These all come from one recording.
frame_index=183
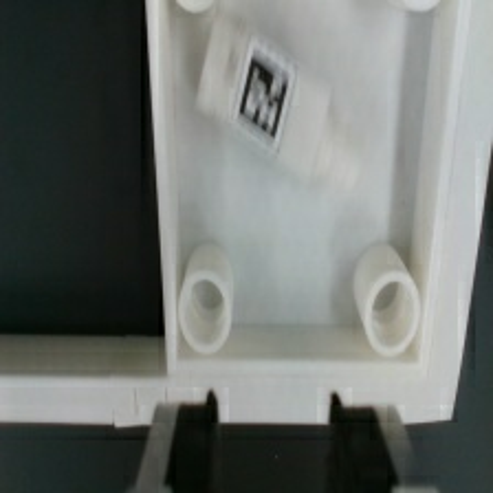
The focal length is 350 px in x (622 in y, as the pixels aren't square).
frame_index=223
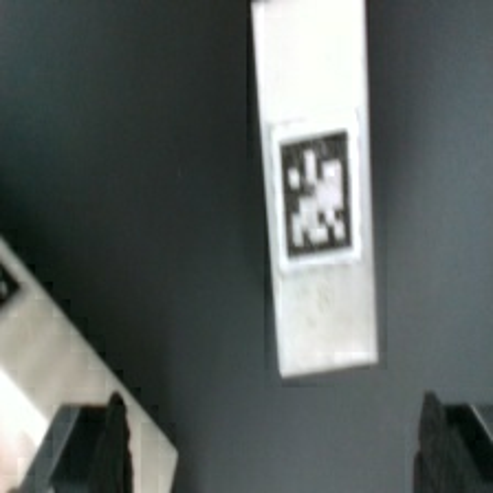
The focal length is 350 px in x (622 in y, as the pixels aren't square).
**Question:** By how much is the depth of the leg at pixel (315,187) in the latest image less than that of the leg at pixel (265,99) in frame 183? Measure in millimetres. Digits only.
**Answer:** 92

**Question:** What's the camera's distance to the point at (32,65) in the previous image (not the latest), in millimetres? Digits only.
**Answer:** 213

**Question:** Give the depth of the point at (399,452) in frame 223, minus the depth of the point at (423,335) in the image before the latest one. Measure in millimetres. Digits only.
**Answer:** -69

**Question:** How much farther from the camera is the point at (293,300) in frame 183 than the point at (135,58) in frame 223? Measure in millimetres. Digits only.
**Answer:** 111

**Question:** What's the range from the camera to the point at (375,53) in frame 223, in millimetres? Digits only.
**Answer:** 124

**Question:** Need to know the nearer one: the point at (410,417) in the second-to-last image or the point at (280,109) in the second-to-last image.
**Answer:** point at (280,109) in the second-to-last image

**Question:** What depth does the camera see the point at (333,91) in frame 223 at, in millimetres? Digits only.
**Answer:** 97

